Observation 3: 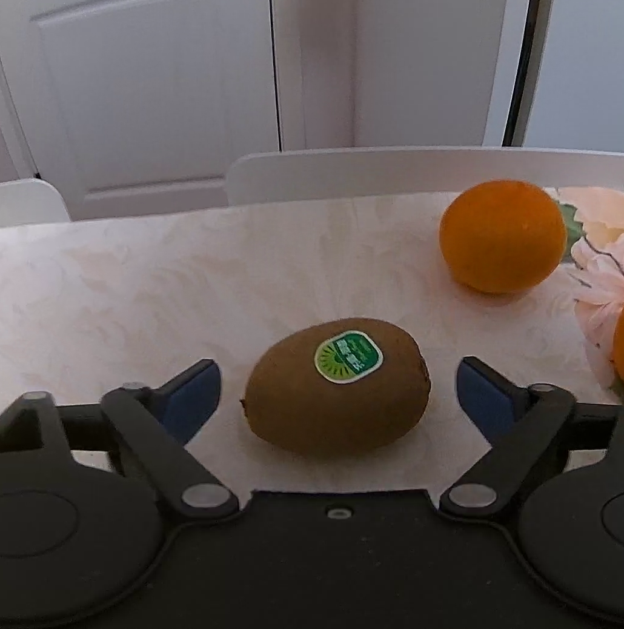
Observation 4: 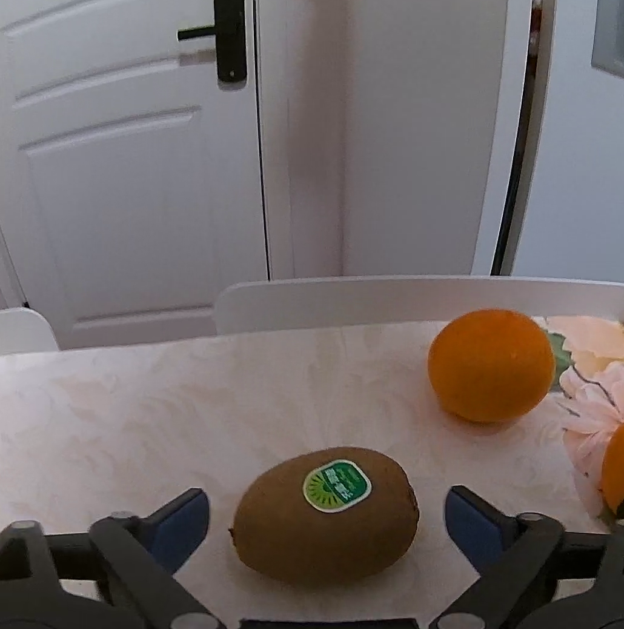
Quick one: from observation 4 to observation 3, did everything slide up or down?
Up
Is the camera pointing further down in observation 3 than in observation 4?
Yes
